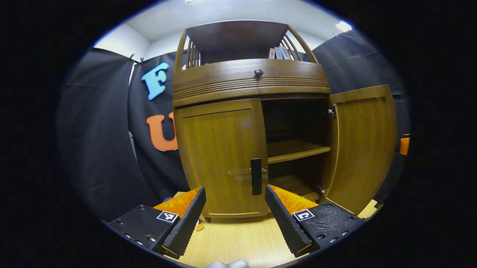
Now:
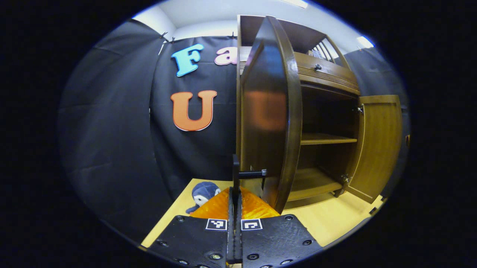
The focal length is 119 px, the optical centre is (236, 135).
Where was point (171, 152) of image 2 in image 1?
[156, 170]
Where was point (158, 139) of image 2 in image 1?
[144, 159]
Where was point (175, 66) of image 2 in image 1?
[146, 89]
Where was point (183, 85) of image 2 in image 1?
[155, 108]
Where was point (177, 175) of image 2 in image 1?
[166, 188]
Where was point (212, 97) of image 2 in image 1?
hidden
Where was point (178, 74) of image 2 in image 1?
[149, 97]
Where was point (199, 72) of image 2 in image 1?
[167, 92]
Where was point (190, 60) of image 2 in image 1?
[158, 81]
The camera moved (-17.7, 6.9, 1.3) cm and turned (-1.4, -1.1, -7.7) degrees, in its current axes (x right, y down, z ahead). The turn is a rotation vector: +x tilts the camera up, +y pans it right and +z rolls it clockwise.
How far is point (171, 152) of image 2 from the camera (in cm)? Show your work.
Same point in image 1: (156, 170)
Lens distortion: too large to triangulate
Estimated depth ≈ 72.1 cm
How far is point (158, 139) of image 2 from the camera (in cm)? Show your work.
Same point in image 1: (144, 159)
Lens distortion: too large to triangulate
Estimated depth ≈ 70.0 cm
